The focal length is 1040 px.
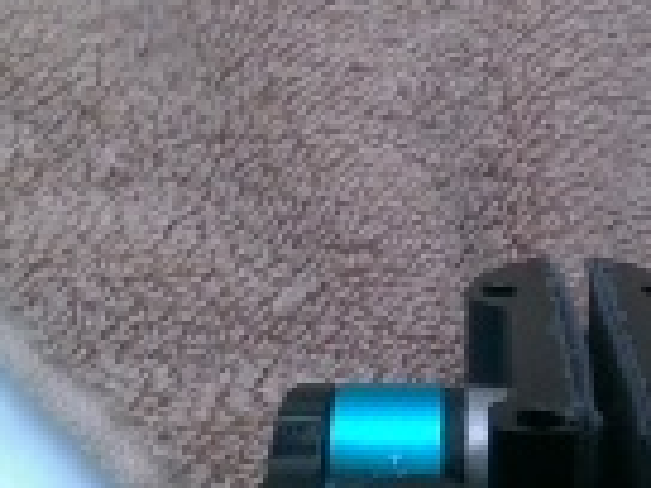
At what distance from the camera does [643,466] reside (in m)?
0.075

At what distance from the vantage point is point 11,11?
0.166 m

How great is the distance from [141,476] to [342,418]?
4.3 centimetres

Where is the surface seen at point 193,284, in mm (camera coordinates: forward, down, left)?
(136, 5, 16)

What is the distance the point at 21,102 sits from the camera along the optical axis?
0.510 feet

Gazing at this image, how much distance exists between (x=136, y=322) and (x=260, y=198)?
0.024 meters

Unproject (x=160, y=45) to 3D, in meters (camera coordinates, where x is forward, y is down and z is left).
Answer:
(0.159, -0.029, 0.023)

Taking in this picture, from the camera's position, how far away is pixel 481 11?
6.11 inches

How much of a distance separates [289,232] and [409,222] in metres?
0.016

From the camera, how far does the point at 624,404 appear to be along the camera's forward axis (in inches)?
3.16

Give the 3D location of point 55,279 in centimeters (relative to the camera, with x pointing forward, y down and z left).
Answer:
(13.7, 0.5, 3.4)

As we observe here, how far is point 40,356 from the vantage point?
13.1 centimetres

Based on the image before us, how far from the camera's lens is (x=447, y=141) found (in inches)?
5.66

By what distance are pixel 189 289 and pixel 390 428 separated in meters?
0.057

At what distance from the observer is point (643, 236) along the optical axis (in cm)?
13.4

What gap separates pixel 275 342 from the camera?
0.428 ft

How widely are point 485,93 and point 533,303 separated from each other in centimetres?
5.9

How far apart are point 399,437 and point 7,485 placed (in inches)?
2.26
